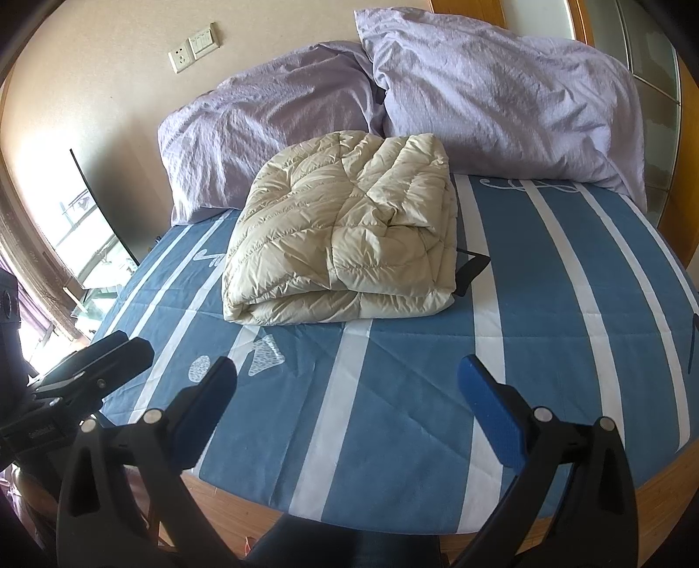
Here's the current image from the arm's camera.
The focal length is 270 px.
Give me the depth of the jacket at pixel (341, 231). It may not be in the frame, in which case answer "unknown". 24.5cm
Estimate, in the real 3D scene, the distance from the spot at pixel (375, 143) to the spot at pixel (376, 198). 13.5cm
